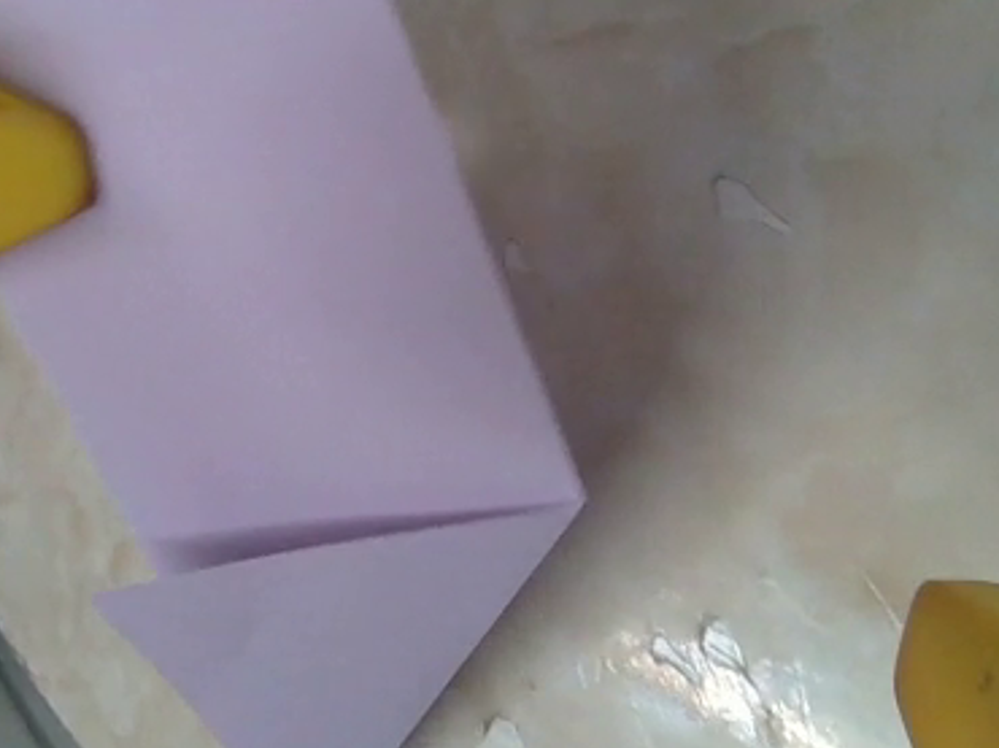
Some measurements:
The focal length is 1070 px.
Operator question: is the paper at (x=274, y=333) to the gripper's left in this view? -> Yes.
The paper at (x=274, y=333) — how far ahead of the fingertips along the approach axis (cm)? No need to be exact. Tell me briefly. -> Around 7 centimetres to go.
